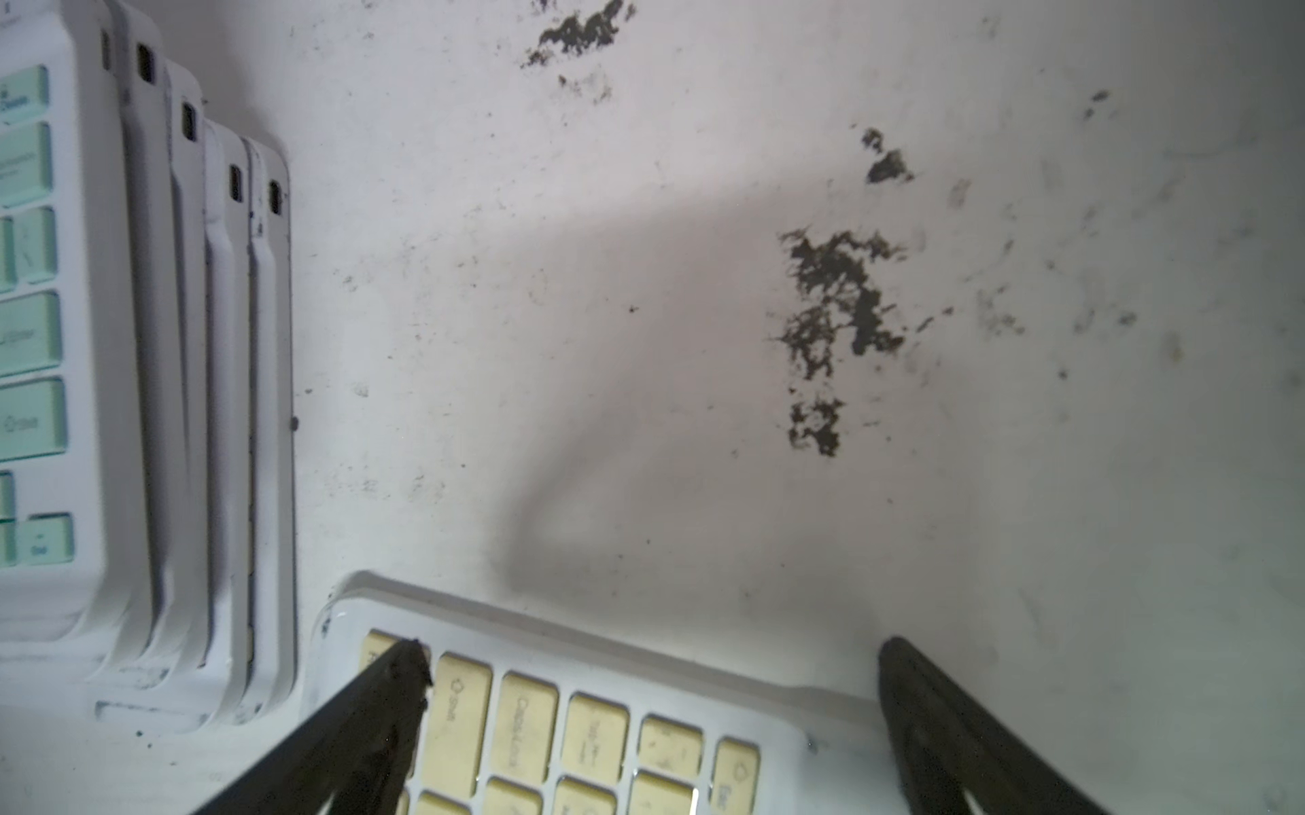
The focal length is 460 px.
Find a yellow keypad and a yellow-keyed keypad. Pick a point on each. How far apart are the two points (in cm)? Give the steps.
Yellow keypad: pixel (595, 720), depth ≈ 10.8 cm
Yellow-keyed keypad: pixel (527, 700), depth ≈ 11.2 cm
Difference in the image plane ≈ 1.7 cm
Depth difference = 11.2 − 10.8 = 0.4 cm
Distance = √(difference in the image plane² + depth difference²) = √(1.7² + 0.4²) = 1.7 cm
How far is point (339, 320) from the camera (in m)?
0.125
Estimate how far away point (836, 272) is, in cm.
10.0
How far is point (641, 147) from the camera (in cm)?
11.0
